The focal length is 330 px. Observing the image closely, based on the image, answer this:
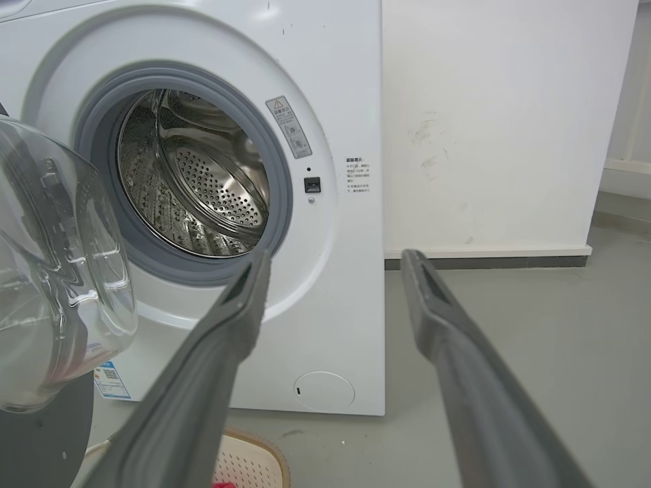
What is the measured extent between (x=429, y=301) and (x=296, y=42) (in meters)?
0.388

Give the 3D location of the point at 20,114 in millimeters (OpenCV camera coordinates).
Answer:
(-442, -187, 468)

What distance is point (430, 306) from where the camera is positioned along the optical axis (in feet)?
0.285

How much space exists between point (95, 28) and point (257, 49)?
0.728ft

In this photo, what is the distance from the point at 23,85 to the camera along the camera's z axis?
44.9cm

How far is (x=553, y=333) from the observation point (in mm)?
840

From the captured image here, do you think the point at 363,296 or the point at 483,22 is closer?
the point at 363,296

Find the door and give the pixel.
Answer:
(0, 258)

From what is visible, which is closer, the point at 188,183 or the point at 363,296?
the point at 363,296

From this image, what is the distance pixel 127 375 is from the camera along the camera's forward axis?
0.686 meters

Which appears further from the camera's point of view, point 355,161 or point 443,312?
point 355,161

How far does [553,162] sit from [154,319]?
1.105 m

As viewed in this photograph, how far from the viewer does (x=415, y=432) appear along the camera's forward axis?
647 millimetres

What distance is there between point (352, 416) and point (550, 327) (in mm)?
580

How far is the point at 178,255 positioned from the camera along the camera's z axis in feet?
2.040

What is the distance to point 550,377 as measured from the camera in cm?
72.4

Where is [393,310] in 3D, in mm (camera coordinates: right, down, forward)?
(200, 196, 990)

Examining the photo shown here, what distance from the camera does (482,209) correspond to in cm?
104.6
